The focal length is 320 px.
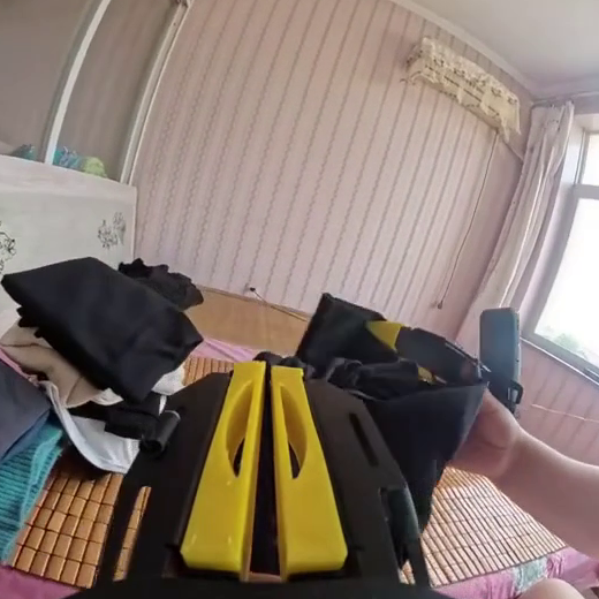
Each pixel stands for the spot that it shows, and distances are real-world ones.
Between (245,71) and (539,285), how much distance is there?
255.0cm

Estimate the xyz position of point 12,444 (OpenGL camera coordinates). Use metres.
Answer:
(-0.346, -0.157, -0.264)

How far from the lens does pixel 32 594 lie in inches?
7.87

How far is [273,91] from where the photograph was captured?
1807 mm

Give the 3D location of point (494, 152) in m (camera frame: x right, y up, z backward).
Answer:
(1.474, 1.164, -2.135)

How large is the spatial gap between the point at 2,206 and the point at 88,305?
2.028 feet

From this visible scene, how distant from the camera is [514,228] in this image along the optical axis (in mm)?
2189

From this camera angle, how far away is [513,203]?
2230 mm

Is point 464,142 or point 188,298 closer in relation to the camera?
point 188,298

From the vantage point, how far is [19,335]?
371 millimetres

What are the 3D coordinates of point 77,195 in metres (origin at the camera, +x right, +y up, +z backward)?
(-0.899, 0.473, -1.135)

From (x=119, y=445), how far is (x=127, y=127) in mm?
1856

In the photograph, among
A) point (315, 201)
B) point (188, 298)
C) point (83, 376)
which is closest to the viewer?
point (83, 376)

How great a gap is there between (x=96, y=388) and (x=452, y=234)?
2445 millimetres

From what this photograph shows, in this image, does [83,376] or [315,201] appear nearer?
[83,376]

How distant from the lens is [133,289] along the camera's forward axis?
0.527 metres

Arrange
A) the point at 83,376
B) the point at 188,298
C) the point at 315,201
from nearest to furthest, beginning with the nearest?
the point at 83,376, the point at 188,298, the point at 315,201

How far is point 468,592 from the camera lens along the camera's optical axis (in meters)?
0.421

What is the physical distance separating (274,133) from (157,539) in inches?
83.83

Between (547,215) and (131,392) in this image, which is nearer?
(131,392)

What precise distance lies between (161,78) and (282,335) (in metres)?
1.718

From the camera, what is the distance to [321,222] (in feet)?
6.903

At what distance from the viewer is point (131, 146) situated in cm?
166.7
